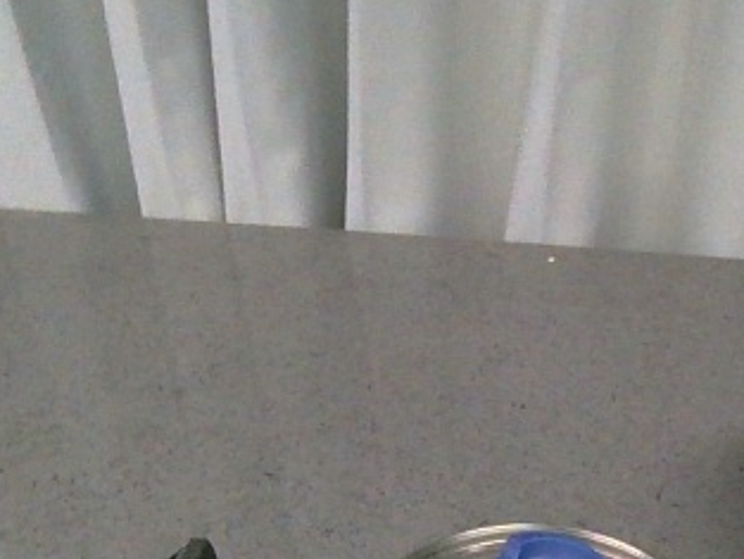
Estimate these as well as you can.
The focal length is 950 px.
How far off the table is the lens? 311 millimetres.
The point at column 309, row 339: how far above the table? 0 millimetres.
